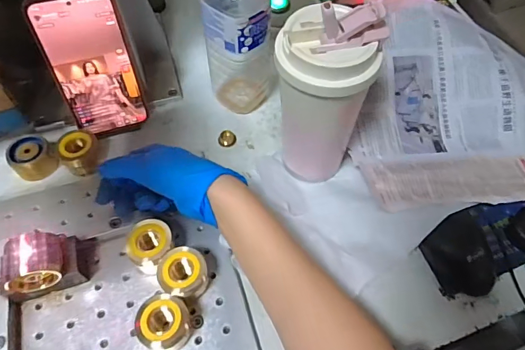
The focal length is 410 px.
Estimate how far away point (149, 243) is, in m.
0.36
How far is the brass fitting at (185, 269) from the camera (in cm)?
36.5
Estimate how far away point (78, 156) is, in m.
0.42
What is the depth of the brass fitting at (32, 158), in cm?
43.7
